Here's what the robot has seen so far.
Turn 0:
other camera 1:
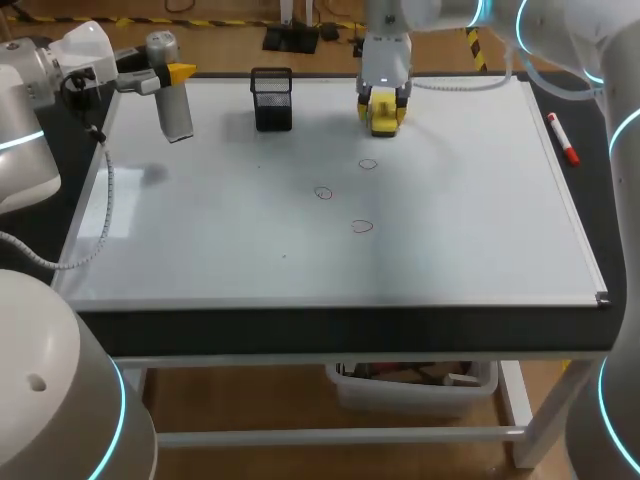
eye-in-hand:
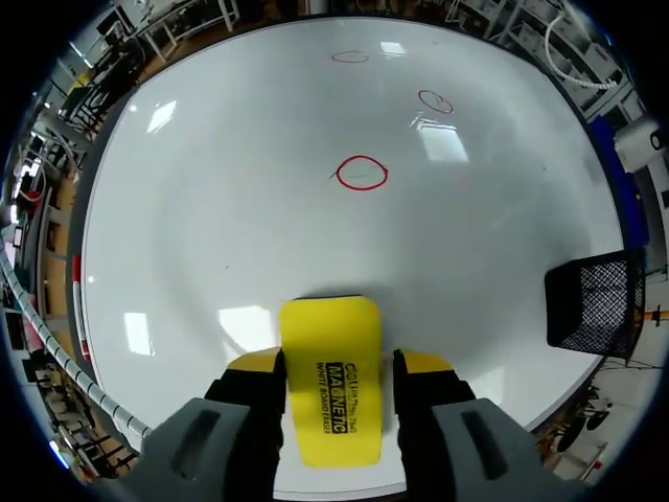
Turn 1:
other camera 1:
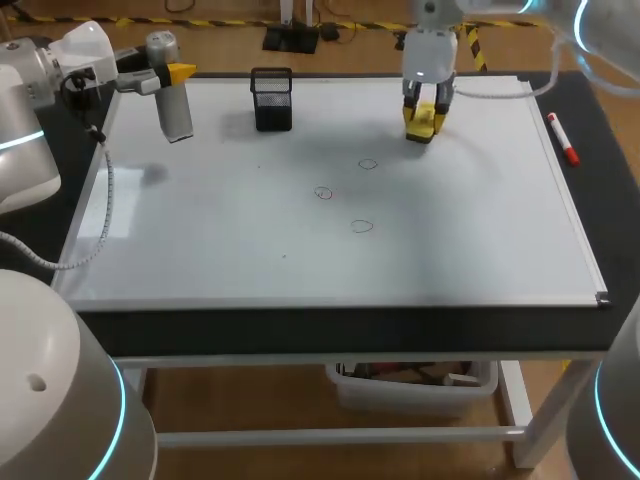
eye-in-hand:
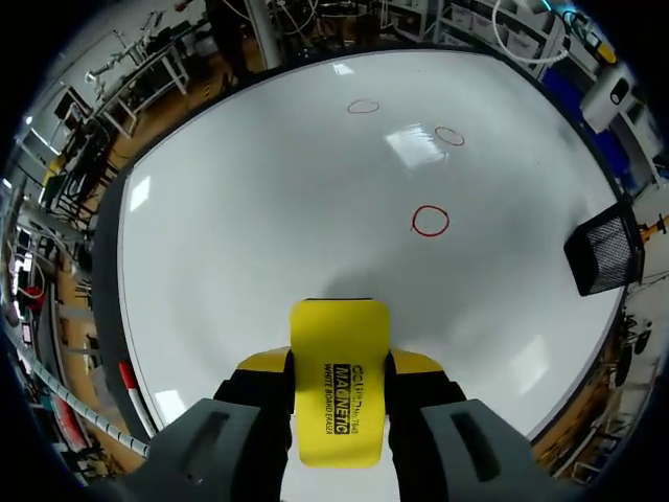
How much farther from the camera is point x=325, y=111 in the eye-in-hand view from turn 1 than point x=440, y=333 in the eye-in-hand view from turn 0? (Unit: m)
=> 0.090
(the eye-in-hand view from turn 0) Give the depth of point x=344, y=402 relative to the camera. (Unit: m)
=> 0.089
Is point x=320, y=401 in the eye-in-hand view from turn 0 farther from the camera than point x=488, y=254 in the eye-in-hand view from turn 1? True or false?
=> False
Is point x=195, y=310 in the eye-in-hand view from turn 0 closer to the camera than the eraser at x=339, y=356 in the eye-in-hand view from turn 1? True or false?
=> False
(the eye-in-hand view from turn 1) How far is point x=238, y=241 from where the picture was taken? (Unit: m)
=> 0.179
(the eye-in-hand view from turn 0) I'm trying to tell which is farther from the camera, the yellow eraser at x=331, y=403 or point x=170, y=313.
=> point x=170, y=313
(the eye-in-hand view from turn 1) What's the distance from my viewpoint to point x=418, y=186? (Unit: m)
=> 0.181
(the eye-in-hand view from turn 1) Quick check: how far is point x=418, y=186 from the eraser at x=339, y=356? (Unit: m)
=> 0.156
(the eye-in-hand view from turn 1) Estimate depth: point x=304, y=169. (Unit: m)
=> 0.193
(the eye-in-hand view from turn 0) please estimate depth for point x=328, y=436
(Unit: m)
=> 0.085
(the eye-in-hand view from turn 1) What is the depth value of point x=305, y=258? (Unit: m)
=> 0.170
